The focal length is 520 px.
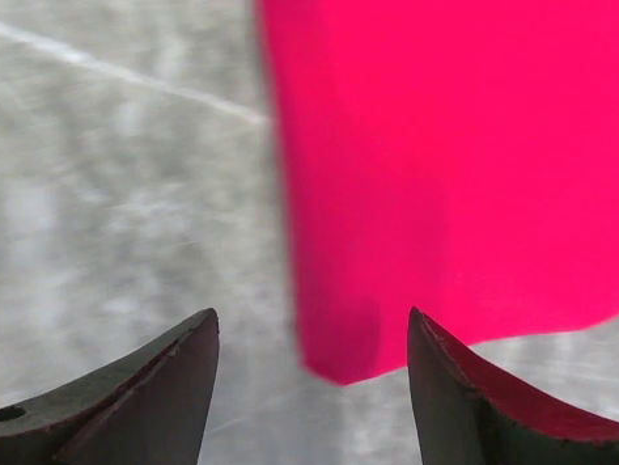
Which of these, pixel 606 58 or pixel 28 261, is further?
pixel 606 58

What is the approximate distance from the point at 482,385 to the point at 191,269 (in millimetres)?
112

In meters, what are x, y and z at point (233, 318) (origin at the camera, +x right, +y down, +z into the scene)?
(-0.027, 0.031, 0.184)

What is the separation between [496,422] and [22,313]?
15.2cm

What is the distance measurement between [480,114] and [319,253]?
0.238 ft

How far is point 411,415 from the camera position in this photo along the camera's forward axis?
22.0 cm

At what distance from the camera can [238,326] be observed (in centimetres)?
18.6

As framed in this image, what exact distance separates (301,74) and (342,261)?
63 mm

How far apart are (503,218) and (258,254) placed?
0.091 meters

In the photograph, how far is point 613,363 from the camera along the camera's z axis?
0.795 ft

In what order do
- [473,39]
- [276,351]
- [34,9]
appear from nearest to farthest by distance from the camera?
[34,9], [473,39], [276,351]

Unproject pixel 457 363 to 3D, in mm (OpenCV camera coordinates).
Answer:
(29, 26, 99)

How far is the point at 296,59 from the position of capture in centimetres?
15.7

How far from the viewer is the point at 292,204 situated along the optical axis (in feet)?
0.573

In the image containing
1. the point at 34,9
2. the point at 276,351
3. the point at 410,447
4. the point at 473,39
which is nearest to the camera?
the point at 34,9

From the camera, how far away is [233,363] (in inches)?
7.48

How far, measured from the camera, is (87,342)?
0.569 feet

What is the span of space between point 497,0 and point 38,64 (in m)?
0.139

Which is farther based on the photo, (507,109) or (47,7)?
(507,109)

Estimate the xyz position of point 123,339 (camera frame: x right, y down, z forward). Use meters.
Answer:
(-0.064, 0.037, 0.177)

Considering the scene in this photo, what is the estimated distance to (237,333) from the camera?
186 millimetres

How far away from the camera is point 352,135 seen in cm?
16.8

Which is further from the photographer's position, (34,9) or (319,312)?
(319,312)
